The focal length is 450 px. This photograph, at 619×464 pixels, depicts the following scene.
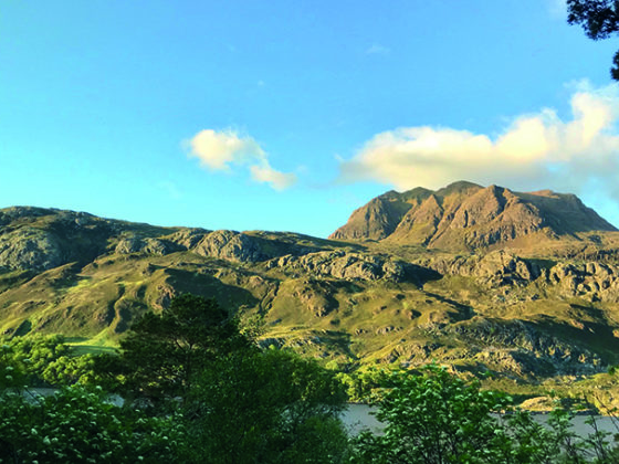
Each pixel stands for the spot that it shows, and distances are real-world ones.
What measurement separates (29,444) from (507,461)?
1893 centimetres

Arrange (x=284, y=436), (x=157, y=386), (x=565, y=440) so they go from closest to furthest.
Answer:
(x=565, y=440)
(x=284, y=436)
(x=157, y=386)

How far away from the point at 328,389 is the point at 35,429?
196 feet

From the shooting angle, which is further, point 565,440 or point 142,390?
point 142,390

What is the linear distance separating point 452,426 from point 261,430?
32.4 feet

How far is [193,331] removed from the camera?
204ft

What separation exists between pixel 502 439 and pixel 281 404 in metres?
22.6

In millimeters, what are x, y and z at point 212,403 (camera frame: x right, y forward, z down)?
(-4676, 22499, 8388)

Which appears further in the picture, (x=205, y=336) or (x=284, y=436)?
(x=205, y=336)

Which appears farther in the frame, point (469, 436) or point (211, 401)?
point (211, 401)

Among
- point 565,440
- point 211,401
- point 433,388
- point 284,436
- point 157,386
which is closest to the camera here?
point 565,440

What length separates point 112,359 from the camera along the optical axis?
63842 mm

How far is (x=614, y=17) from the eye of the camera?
23.7 metres

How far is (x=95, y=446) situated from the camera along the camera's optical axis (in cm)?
2113

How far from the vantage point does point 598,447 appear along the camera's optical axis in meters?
13.3

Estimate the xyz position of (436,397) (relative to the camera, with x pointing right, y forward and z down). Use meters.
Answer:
(4.76, 16.74, 6.21)

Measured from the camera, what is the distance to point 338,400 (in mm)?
75388

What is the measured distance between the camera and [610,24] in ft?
78.4

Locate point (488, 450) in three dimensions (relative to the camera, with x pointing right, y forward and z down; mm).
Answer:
(6101, 15110, 7462)

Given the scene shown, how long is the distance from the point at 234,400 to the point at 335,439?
36.9 meters

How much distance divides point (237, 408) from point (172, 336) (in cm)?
4602

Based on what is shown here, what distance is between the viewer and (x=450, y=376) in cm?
1978

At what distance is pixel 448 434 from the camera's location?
16661 mm
